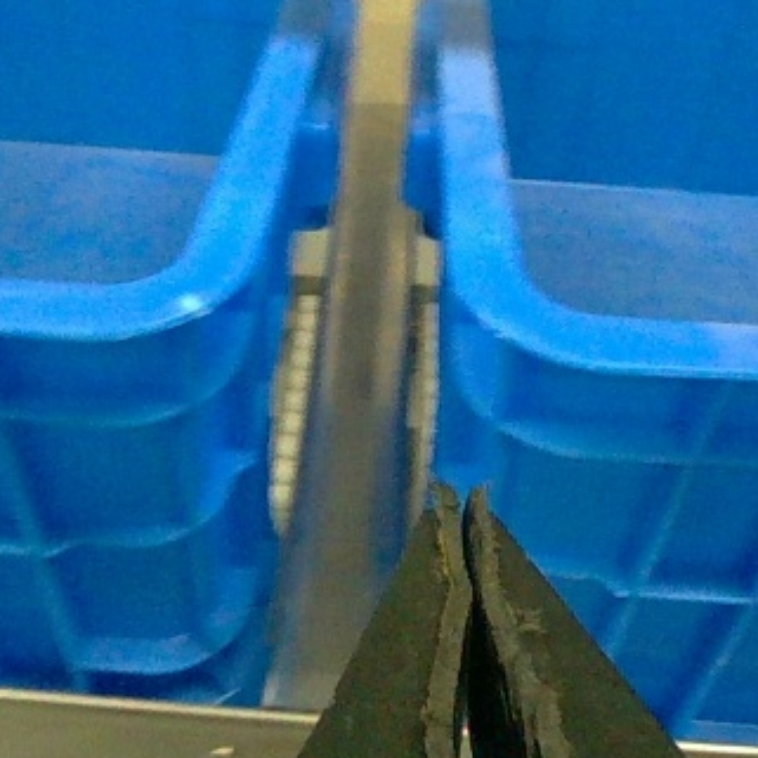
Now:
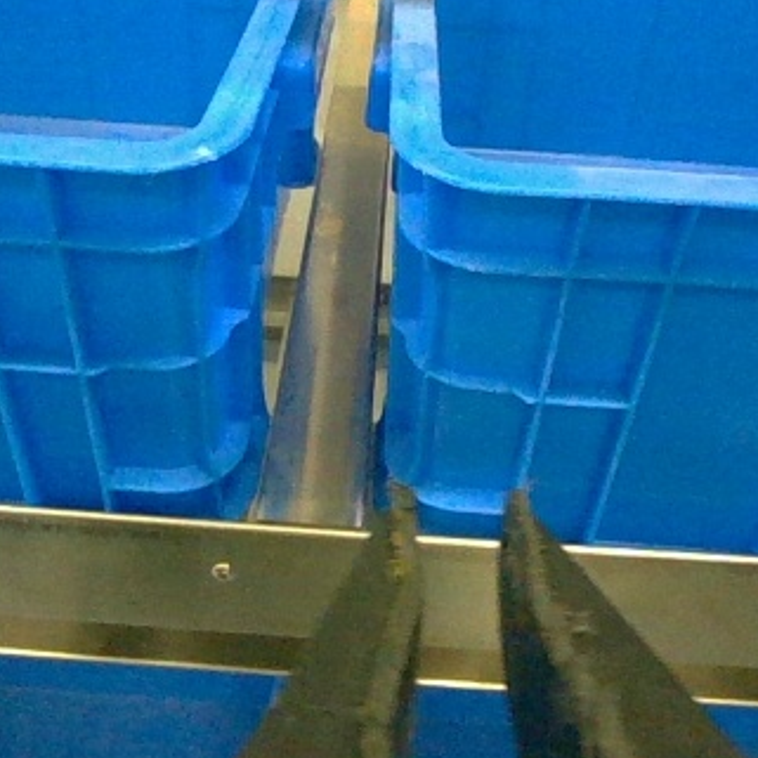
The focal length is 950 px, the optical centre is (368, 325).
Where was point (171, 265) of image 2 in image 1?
[150, 431]
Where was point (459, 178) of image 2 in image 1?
[547, 346]
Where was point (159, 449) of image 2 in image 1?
[142, 621]
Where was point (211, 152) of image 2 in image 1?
[201, 304]
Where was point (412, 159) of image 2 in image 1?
[480, 310]
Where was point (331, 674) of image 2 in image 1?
on the gripper
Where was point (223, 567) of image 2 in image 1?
[225, 751]
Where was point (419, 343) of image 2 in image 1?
hidden
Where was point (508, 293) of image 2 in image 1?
[603, 475]
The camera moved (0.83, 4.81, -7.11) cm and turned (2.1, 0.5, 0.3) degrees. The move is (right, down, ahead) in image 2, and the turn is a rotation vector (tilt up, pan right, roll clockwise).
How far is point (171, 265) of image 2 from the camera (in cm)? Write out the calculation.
In image 1: (150, 431)
Lens distortion: small
Corrected for the turn = (150, 431) rotated by (-2.1, -0.5, -0.3) degrees = (141, 468)
Disparity in y = 468 - 265 = 203 px
Pixels from centre = 468 - 325 = 143 px
Depth = (focal length * move down - pixels from centre * move ahead) / disparity = (950 * 4.81 - 143 * (-7.11)) / 203 = (4569.5 - (-1016.73)) / 203 = 5586.23 / 203 = 27.5 cm
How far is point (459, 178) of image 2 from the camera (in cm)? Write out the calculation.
In image 1: (547, 346)
Lens distortion: small
Corrected for the turn = (547, 346) rotated by (-2.1, -0.5, -0.3) degrees = (539, 380)
Disparity in y = 380 - 178 = 202 px
Pixels from centre = 380 - 325 = 55 px
Depth = (focal length * move down - pixels from centre * move ahead) / disparity = (950 * 4.81 - 55 * (-7.11)) / 202 = (4569.5 - (-391.05)) / 202 = 4960.55 / 202 = 24.6 cm
